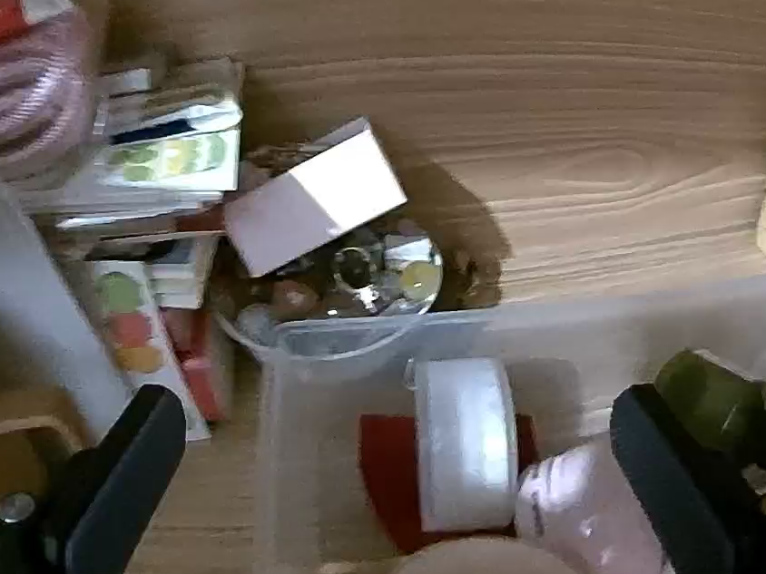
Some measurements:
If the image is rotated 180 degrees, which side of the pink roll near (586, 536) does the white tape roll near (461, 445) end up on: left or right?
right
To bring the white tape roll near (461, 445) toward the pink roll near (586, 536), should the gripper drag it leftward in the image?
no
